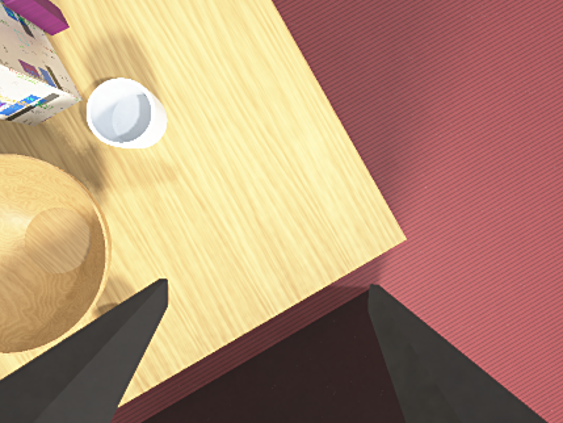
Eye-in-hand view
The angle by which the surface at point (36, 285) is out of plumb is 43 deg.
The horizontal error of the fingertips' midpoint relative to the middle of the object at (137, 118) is 0.15 metres.
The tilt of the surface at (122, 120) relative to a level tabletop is 0 deg.
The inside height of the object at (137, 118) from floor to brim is 0.04 metres.
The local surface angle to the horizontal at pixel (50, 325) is 61 deg.
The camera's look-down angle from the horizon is 85 deg.
